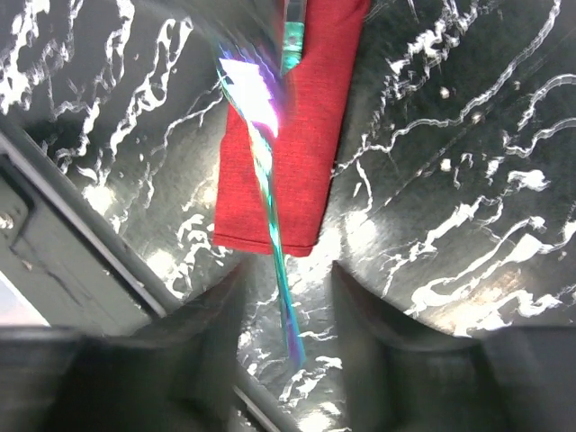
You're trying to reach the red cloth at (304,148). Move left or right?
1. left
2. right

2.

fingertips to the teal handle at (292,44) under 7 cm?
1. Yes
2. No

2.

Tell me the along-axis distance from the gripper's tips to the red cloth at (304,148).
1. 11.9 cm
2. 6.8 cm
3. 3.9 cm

1.

